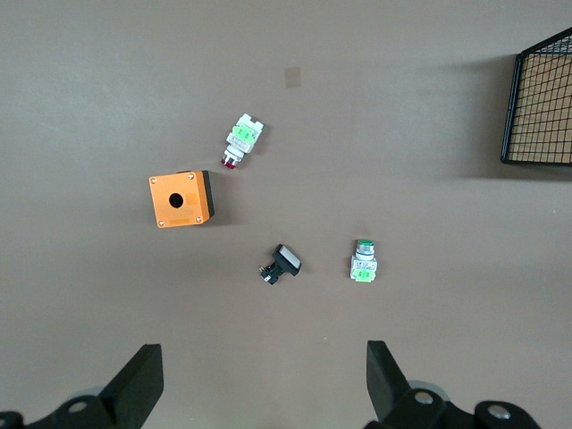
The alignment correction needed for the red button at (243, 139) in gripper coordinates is 2.3in to the left and 5.8in up.
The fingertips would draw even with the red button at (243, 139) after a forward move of 14.6in.
